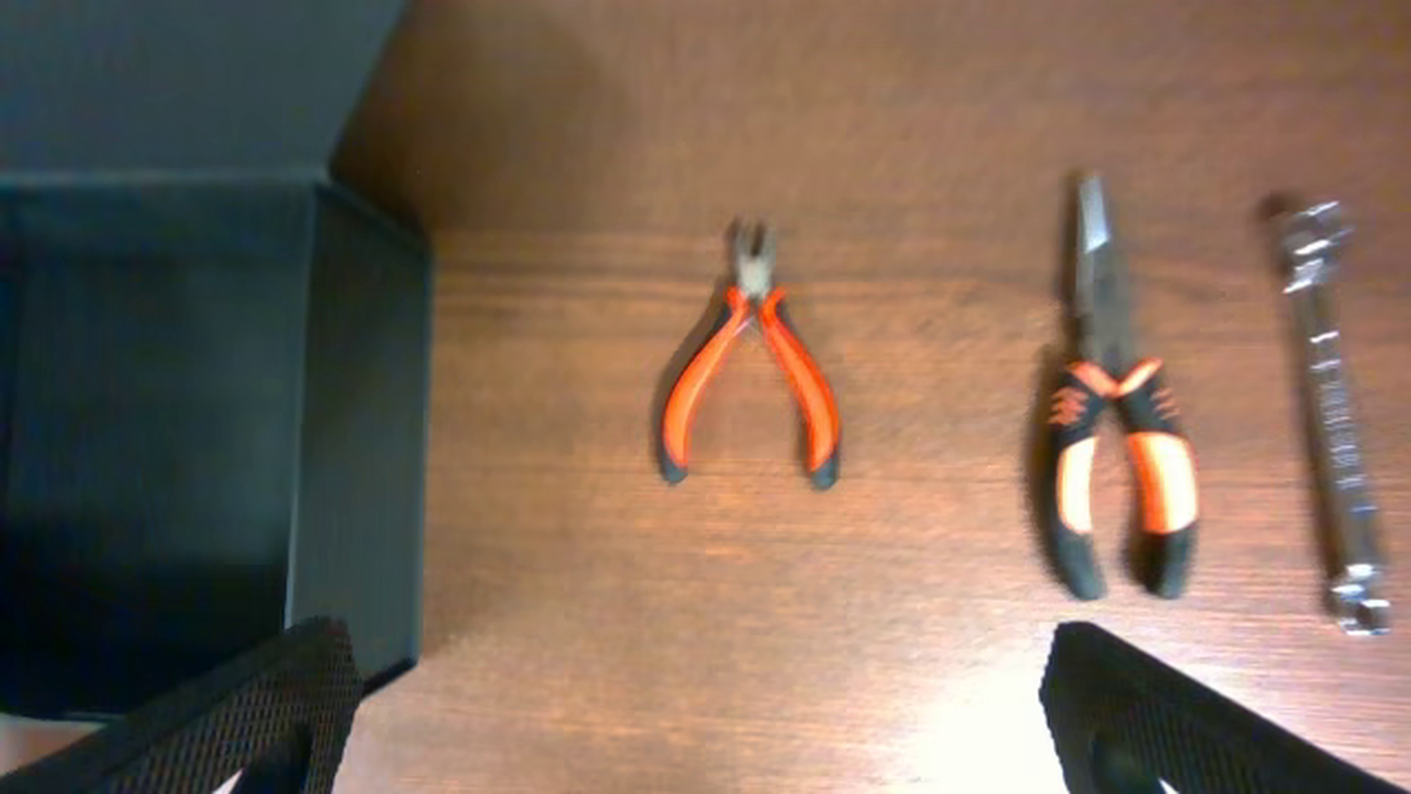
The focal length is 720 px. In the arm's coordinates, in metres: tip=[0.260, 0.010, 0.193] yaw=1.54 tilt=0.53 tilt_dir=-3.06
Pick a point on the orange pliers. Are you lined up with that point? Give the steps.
Orange pliers: pixel (752, 296)
Where the gripper would land: (735, 528)
Gap right in the picture ≈ 0.007 m
Gap up in the picture ≈ 0.095 m
Picture right, in the arm's axes = (cos(yaw), sin(yaw)) = (cos(1.54), sin(1.54)) = (0.031, 1.000)
Picture up, in the arm's axes = (-sin(yaw), cos(yaw)) = (-1.000, 0.031)
Move = gap right · picture right + gap up · picture up = 0.007 · (0.031, 1.000) + 0.095 · (-1.000, 0.031) = (-0.095, 0.010) m
New position = tip + move = (0.260, 0.010) + (-0.095, 0.010) = (0.165, 0.020) m
Distance to move = √((-0.095)² + 0.010²) = 0.096 m
Lined up (within 0.02 m)? 0.096 ≥ 0.02, so no
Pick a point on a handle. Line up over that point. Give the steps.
Handle: pixel (810, 389)
Where the gripper would land: (735, 528)
Gap right in the picture ≈ 0.030 m
Gap up in the picture ≈ 0.056 m
Picture right, in the arm's axes = (cos(yaw), sin(yaw)) = (cos(1.54), sin(1.54)) = (0.031, 1.000)
Picture up, in the arm's axes = (-sin(yaw), cos(yaw)) = (-1.000, 0.031)
Move = gap right · picture right + gap up · picture up = 0.030 · (0.031, 1.000) + 0.056 · (-1.000, 0.031) = (-0.055, 0.032) m
New position = tip + move = (0.260, 0.010) + (-0.055, 0.032) = (0.205, 0.042) m
Distance to move = √((-0.055)² + 0.032²) = 0.064 m
Lined up before the move (within 0.02 m)? 0.064 ≥ 0.02, so no
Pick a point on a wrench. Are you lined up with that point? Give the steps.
Wrench: pixel (1315, 230)
Where the gripper would land: (735, 528)
Gap right in the picture ≈ 0.234 m
Gap up in the picture ≈ 0.121 m
Picture right, in the arm's axes = (cos(yaw), sin(yaw)) = (cos(1.54), sin(1.54)) = (0.031, 1.000)
Picture up, in the arm's axes = (-sin(yaw), cos(yaw)) = (-1.000, 0.031)
Move = gap right · picture right + gap up · picture up = 0.234 · (0.031, 1.000) + 0.121 · (-1.000, 0.031) = (-0.114, 0.238) m
New position = tip + move = (0.260, 0.010) + (-0.114, 0.238) = (0.146, 0.248) m
Distance to move = √((-0.114)² + 0.238²) = 0.264 m
Lined up (within 0.02 m)? 0.264 ≥ 0.02, so no
